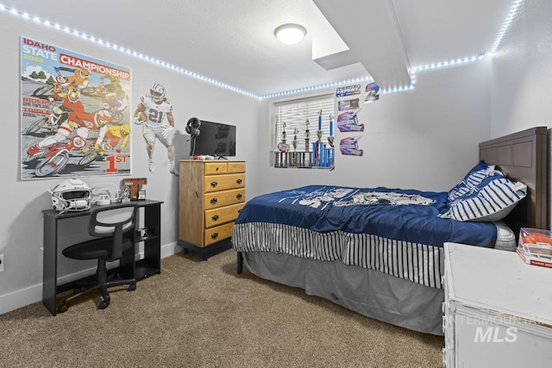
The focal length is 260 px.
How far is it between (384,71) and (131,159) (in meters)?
2.93

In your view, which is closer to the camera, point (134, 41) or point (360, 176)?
point (134, 41)

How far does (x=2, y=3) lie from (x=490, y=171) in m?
4.01

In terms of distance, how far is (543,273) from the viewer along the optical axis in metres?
1.01

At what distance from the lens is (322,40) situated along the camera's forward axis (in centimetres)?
249

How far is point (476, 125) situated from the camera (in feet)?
9.64

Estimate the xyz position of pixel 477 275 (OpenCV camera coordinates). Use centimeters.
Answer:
(79, 36, 101)

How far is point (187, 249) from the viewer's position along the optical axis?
3.30 meters

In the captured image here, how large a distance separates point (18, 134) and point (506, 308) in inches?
126

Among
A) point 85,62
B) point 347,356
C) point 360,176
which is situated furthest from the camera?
point 360,176

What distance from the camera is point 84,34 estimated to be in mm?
2436

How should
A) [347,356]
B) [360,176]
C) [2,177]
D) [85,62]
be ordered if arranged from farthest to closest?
1. [360,176]
2. [85,62]
3. [2,177]
4. [347,356]

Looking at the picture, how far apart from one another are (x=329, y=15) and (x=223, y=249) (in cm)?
281

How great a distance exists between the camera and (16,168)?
210 centimetres

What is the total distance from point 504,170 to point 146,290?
3.21 m

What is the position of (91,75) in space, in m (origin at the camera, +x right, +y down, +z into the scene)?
(-1.80, -1.06, 2.51)

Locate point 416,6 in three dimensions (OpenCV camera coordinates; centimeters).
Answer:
(107, -136, 196)

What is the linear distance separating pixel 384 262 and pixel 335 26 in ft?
5.71

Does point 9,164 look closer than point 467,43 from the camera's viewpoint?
Yes

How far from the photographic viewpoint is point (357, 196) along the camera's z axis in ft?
8.56

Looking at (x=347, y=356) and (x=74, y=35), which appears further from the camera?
(x=74, y=35)

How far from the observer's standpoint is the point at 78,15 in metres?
2.12

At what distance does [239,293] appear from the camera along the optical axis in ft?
7.56
